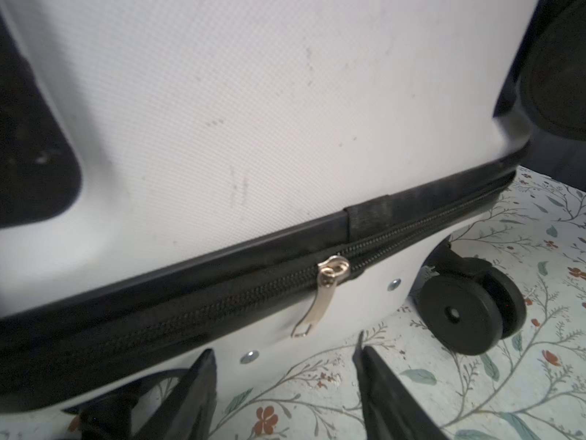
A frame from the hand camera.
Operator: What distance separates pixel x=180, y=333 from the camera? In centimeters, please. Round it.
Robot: Pixel x=180, y=333 sits about 8 cm away.
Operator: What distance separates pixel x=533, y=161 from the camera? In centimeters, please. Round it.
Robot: Pixel x=533, y=161 sits about 54 cm away.
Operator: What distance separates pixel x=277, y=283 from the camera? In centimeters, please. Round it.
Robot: Pixel x=277, y=283 sits about 9 cm away.
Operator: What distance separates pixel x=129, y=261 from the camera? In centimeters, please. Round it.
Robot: Pixel x=129, y=261 sits about 7 cm away.
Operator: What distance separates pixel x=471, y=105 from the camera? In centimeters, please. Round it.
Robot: Pixel x=471, y=105 sits about 11 cm away.
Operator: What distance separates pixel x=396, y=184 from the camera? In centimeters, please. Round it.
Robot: Pixel x=396, y=184 sits about 11 cm away.
